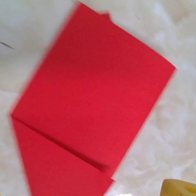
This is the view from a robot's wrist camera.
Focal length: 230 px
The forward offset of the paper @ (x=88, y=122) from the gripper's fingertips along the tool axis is 87 millimeters.
